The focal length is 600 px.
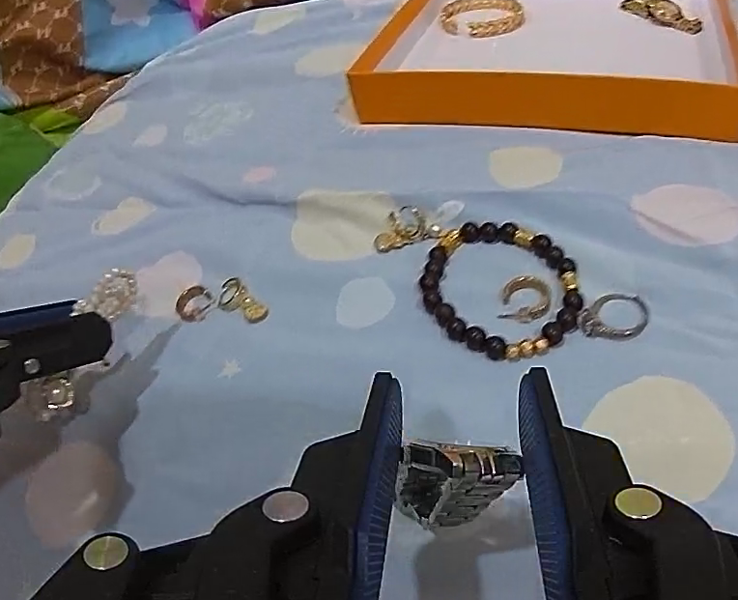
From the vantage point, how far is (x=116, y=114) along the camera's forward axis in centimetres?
43.6

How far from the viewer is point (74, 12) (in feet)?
1.92

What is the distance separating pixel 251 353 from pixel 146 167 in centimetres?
18.9

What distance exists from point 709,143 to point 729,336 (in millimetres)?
116

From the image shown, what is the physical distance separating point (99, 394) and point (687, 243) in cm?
25.2

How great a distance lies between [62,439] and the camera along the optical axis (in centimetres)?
23.1

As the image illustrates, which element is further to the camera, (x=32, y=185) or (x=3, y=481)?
(x=32, y=185)

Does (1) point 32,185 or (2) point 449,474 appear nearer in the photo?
(2) point 449,474

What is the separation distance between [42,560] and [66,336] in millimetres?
90

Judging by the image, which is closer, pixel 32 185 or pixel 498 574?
pixel 498 574

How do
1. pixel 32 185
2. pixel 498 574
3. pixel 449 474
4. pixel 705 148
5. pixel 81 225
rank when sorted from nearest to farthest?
1. pixel 449 474
2. pixel 498 574
3. pixel 705 148
4. pixel 81 225
5. pixel 32 185

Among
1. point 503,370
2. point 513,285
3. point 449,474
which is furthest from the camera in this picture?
point 513,285

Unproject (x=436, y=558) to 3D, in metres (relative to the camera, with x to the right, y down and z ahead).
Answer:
(0.017, 0.075, 0.161)

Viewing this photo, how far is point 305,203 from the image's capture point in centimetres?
28.4

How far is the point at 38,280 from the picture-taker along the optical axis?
314mm

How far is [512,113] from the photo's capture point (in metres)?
0.28

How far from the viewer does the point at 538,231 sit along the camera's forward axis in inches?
9.15

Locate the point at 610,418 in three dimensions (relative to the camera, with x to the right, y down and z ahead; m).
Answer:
(0.074, 0.038, 0.174)

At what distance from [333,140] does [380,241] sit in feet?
0.30

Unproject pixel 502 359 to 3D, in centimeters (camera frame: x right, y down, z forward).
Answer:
(4.5, 2.1, 20.0)

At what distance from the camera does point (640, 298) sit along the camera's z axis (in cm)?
19.9

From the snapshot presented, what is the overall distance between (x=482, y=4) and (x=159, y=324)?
0.31 metres

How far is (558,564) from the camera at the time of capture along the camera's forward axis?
0.07 metres
